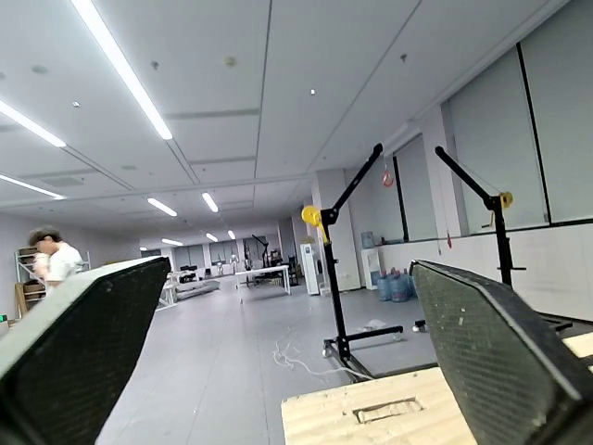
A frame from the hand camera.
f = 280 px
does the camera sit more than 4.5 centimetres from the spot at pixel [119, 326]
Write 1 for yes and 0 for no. 1
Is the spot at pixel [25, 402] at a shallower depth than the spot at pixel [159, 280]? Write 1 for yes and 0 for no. 1
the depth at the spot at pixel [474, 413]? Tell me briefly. Roughly 6.4 centimetres from the viewpoint.
